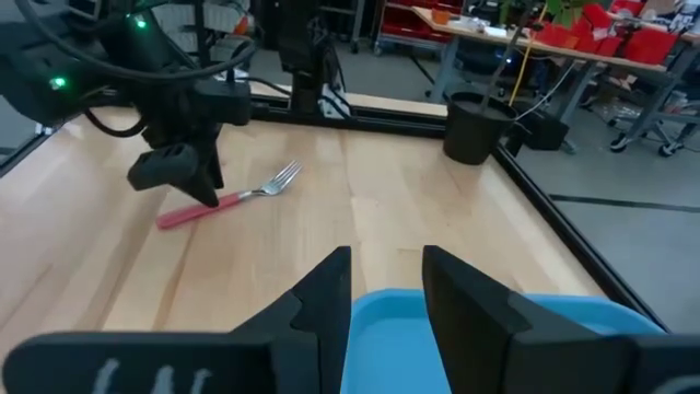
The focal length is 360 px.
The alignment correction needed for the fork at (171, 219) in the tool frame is 210 mm left and 101 mm down.
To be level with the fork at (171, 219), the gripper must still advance 262 mm.
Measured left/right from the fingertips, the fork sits 210 mm left.
